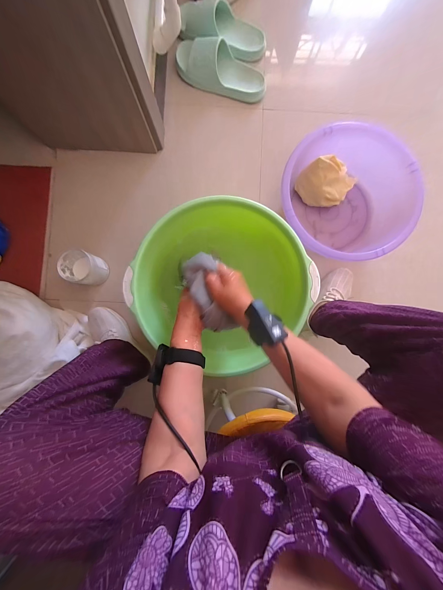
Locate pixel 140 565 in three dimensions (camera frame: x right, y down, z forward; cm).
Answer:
(-6.0, 20.1, 17.2)

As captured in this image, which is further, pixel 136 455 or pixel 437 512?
pixel 136 455

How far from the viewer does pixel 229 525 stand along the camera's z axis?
0.19m

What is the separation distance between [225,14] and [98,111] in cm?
48.0

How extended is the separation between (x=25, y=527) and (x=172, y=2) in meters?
0.85

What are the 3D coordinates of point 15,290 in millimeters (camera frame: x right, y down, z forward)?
(-494, -10, 554)

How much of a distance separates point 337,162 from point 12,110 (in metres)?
0.82

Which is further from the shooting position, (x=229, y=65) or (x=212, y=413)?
(x=229, y=65)

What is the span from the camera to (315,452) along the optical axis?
235 millimetres

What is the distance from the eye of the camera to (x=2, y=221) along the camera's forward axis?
0.63 meters

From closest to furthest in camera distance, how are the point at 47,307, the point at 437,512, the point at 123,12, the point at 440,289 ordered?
the point at 437,512 < the point at 123,12 < the point at 47,307 < the point at 440,289

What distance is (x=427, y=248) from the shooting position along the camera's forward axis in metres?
0.67

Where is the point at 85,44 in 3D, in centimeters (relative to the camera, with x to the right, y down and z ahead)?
(-23.7, -43.9, 40.5)

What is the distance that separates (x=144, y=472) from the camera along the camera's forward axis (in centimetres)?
28.5

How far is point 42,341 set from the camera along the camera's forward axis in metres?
0.55

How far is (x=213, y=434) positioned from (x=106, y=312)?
412 mm

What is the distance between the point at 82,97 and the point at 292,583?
81.5 cm

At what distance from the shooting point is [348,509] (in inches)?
6.90

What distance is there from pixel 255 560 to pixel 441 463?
16.5cm

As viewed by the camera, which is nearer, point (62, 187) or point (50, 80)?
point (50, 80)

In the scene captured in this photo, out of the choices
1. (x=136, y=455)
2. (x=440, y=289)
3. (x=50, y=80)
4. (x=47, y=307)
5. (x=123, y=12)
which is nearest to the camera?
(x=136, y=455)

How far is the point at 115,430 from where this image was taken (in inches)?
12.66

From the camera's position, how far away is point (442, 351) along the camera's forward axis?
28.3 centimetres
